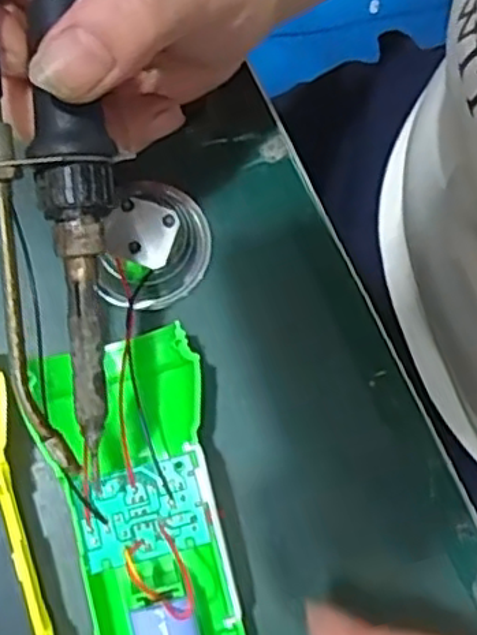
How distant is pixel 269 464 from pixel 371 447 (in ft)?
0.11

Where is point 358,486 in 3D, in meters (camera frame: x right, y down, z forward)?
(0.038, 0.054, 0.259)

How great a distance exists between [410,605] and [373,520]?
0.03 m

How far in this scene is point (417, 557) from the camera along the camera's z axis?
0.26m

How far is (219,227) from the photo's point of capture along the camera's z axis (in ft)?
0.88

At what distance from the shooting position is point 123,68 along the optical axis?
177 millimetres

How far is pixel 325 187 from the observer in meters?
0.42

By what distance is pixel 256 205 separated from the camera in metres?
0.27

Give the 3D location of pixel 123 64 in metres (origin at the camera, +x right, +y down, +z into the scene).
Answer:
(-0.027, -0.058, 0.177)

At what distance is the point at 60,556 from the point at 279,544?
0.224 feet

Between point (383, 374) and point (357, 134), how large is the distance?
0.621 feet

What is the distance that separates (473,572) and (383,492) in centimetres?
3.6

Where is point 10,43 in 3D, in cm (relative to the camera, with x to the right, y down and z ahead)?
(-5.5, -6.7, 18.4)

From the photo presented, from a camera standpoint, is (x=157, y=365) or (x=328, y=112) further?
(x=328, y=112)

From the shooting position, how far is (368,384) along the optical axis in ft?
0.87

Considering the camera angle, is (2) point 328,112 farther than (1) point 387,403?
Yes

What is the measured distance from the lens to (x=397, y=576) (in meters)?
0.25

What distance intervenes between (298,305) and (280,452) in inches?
1.93

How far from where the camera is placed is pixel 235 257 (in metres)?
0.27

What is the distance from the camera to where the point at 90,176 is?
18.5 centimetres
